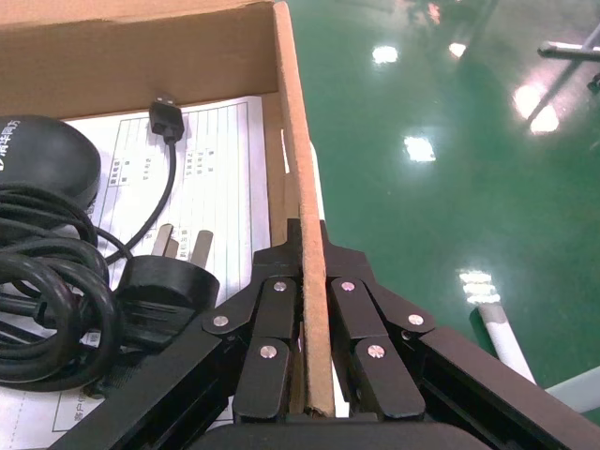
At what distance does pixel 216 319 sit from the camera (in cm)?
9.8

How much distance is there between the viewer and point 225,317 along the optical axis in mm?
100

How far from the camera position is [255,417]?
70 mm

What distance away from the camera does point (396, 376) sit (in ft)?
0.260

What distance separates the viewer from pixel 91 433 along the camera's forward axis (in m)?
0.067

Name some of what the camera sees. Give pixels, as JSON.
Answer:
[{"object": "plug", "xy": [166, 280]}, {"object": "black mouse", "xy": [7, 155]}, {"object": "printed paper sheet", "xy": [194, 169]}]
